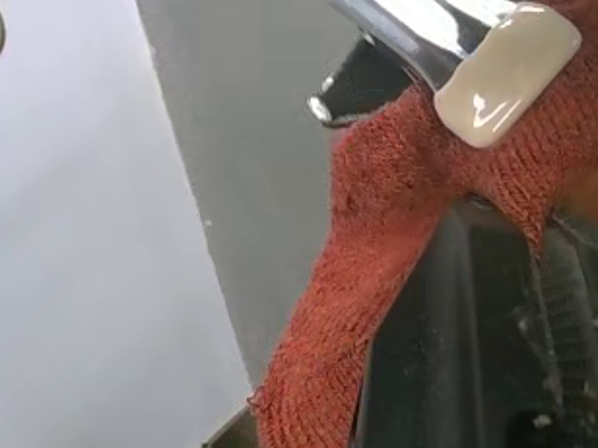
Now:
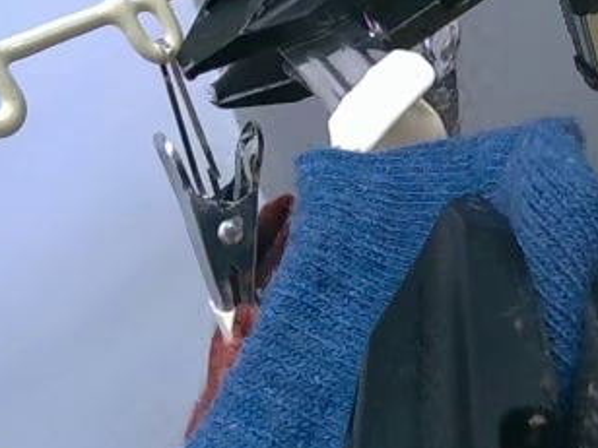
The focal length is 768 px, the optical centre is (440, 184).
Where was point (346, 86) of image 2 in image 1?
moved
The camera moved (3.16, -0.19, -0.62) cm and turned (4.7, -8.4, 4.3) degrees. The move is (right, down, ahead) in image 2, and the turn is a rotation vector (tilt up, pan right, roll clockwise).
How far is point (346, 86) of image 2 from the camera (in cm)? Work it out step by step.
Same point in image 1: it moved, so can't triangulate
Depth by eye ≈ 13.0 cm
